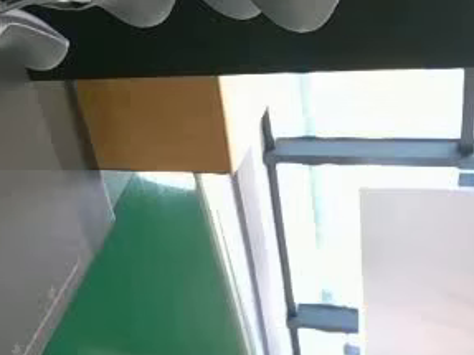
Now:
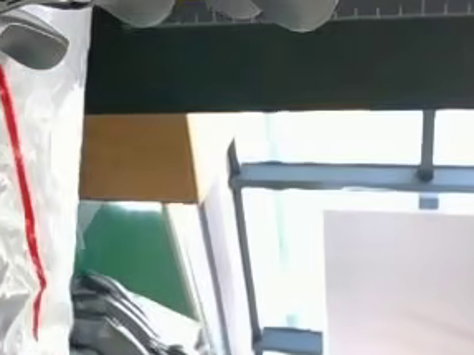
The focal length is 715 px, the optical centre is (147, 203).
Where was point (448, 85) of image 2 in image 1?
out of view
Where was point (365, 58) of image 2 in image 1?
[410, 12]
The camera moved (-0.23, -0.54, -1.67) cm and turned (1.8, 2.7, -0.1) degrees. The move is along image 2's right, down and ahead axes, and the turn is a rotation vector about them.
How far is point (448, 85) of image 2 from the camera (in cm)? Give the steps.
Match in image 1: out of view, so can't triangulate
Depth ≈ 34.6 cm
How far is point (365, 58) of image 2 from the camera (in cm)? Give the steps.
Match in image 1: (410, 12)
Lens distortion: small
Corrected for the turn = (410, 12) rotated by (-1.8, -2.7, 0.1) degrees = (371, 39)
Disparity in y = 39 - 58 = -19 px
Pixels from centre = 39 - 203 = -164 px
Depth = (focal length * move down - pixels from centre * move ahead) / disparity = (715 * (-0.54) - (-164) * (-1.67)) / (-19) = (-386.1 - 273.88) / (-19) = -659.98 / (-19) = 34.7 cm
